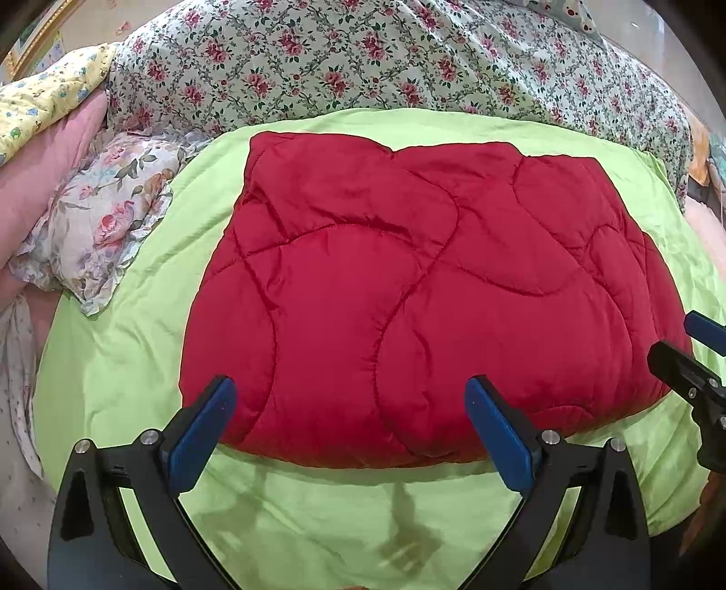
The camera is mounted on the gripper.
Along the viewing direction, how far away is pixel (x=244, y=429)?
154 mm
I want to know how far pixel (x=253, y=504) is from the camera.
176 mm
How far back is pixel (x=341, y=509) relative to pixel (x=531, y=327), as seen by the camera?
31 mm
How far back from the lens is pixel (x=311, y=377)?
152 mm
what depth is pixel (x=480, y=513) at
160 mm
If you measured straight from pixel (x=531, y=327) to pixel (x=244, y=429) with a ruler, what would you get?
189 mm
